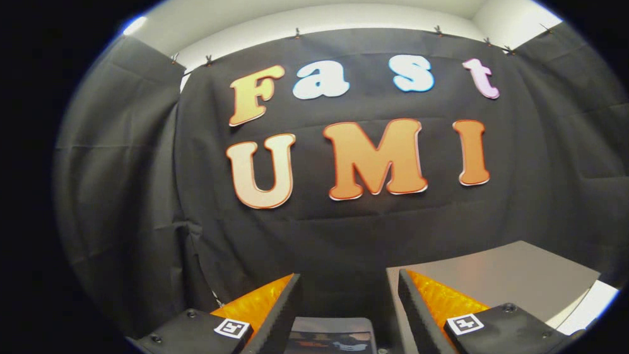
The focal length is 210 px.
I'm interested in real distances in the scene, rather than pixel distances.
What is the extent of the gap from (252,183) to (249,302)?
0.75m

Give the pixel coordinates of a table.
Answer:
[510, 279]

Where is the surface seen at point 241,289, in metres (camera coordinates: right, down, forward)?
(-0.390, 0.613, 0.830)

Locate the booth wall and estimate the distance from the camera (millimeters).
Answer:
(352, 236), 699 millimeters

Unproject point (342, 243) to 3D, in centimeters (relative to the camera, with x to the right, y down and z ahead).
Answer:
(9.8, 27.7, 70.7)

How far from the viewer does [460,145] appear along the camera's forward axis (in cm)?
63.9

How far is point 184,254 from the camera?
2.408 ft

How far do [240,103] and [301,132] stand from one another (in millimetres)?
382

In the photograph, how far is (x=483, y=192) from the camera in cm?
60.1

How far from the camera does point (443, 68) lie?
67.6 centimetres

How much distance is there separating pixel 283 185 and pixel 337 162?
225 millimetres

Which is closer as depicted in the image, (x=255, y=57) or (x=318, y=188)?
(x=318, y=188)

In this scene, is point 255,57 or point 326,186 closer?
point 326,186

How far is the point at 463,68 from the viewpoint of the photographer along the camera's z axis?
654 mm

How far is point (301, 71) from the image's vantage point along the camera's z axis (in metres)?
0.83

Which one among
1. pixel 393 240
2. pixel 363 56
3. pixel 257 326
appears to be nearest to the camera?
pixel 257 326

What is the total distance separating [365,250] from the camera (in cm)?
68.6

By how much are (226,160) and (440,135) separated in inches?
34.77

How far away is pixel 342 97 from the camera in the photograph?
76.8 cm
